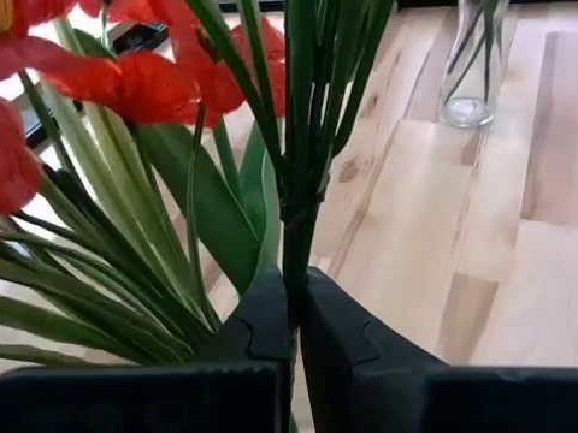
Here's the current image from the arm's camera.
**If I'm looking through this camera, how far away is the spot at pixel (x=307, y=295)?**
8.7cm.

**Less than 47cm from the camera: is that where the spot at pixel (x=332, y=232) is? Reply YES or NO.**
YES.

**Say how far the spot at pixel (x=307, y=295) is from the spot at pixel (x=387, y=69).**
51.3cm.

